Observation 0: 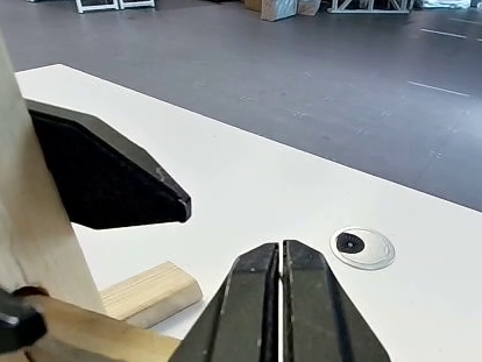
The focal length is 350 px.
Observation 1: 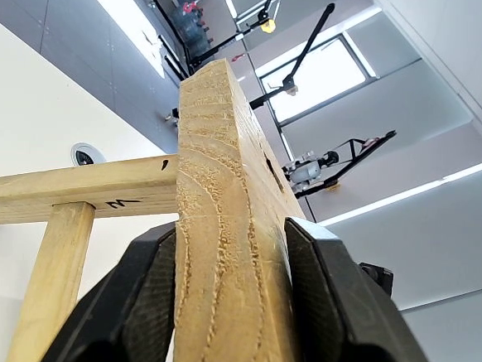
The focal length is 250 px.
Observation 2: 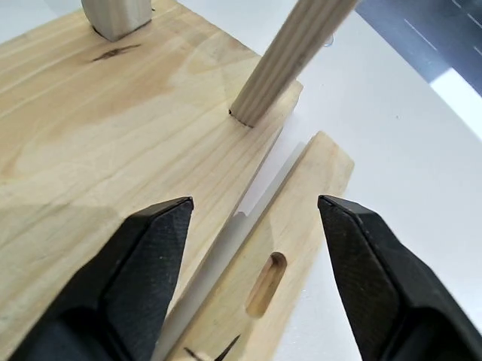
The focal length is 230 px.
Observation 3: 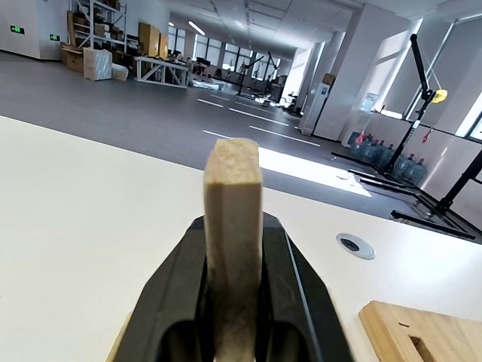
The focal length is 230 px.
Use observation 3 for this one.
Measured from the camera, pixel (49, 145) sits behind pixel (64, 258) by 17.7 cm.
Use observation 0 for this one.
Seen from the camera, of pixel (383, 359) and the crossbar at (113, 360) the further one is the crossbar at (113, 360).
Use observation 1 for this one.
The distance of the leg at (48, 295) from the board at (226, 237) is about 11.8 cm.
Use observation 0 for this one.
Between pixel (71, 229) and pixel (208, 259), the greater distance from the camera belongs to pixel (208, 259).
